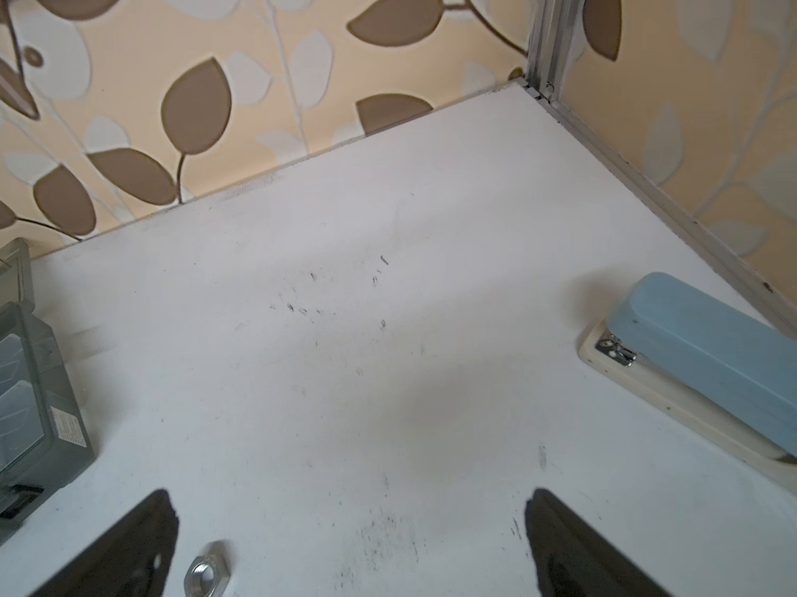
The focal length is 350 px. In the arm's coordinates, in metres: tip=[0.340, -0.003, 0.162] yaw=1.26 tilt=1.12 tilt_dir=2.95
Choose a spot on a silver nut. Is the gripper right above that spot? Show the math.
Silver nut: at (207, 576)
Going straight down, the gripper lands at: (410, 558)
Gap right in the image ≈ -0.136 m
Gap up in the image ≈ -0.009 m
Image right, in the arm's axes = (cos(yaw), sin(yaw)) = (cos(1.26), sin(1.26)) = (0.306, 0.952)
Image up, in the arm's axes = (-sin(yaw), cos(yaw)) = (-0.952, 0.306)
Move = gap right × image right + gap up × image up = -0.136 × (0.306, 0.952) + (-0.009) × (-0.952, 0.306) = (-0.033, -0.132) m
Target = tip + move = (0.340, -0.003) + (-0.033, -0.132) = (0.307, -0.135) m
Distance to move = √((-0.033)² + (-0.132)²) = 0.136 m
Lined up (within 0.02 m)? 0.136 ≥ 0.02, so no
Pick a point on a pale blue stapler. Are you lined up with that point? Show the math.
Pale blue stapler: at (734, 378)
Going straight down, the gripper lands at: (410, 558)
Gap right in the image ≈ 0.173 m
Gap up in the image ≈ 0.065 m
Image right, in the arm's axes = (cos(yaw), sin(yaw)) = (cos(1.26), sin(1.26)) = (0.306, 0.952)
Image up, in the arm's axes = (-sin(yaw), cos(yaw)) = (-0.952, 0.306)
Move = gap right × image right + gap up × image up = 0.173 × (0.306, 0.952) + 0.065 × (-0.952, 0.306) = (-0.009, 0.185) m
Target = tip + move = (0.340, -0.003) + (-0.009, 0.185) = (0.331, 0.182) m
Distance to move = √((-0.009)² + 0.185²) = 0.185 m
Lined up (within 0.02 m)? 0.185 ≥ 0.02, so no
